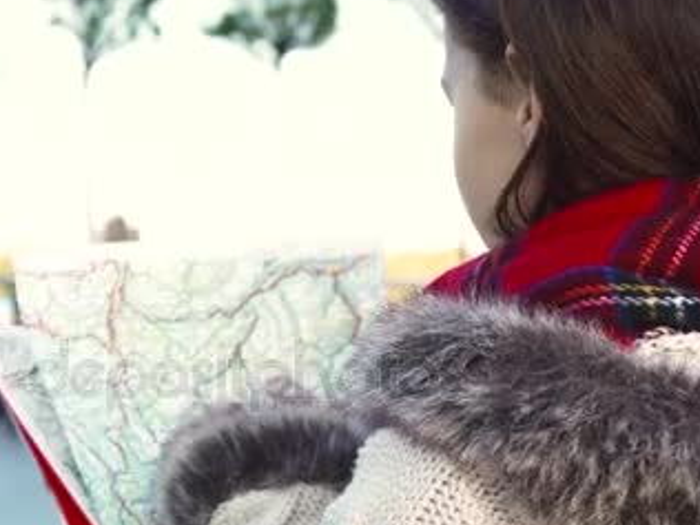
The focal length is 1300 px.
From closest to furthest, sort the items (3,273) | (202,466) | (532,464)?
(532,464), (202,466), (3,273)

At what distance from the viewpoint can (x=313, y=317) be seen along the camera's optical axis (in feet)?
3.68

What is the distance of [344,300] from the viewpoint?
112cm

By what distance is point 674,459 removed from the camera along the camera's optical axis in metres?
0.70

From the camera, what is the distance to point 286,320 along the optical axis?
1.10 m

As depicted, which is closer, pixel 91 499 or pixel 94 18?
pixel 91 499

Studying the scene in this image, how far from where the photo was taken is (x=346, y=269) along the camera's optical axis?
1119 millimetres

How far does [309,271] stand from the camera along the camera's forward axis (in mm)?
1107

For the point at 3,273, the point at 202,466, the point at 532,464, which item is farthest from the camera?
the point at 3,273

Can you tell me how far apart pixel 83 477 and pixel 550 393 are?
18.7 inches

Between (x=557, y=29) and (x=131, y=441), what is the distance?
1.67 ft

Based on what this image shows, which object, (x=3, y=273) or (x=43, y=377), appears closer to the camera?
(x=43, y=377)

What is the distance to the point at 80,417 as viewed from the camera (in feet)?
3.43

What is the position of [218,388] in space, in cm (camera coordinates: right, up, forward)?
(-11, -10, 108)

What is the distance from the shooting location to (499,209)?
0.86 meters

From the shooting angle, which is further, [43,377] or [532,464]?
[43,377]

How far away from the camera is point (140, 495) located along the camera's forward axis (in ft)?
3.47

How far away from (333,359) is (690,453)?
1.57 feet

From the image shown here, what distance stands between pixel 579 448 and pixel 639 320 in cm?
9

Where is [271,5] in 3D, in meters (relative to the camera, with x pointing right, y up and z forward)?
(-0.57, 1.86, 9.36)

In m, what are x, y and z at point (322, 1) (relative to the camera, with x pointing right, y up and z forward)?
(-0.20, 1.88, 9.35)

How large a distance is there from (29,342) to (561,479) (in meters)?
0.53

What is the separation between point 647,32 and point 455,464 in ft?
0.92
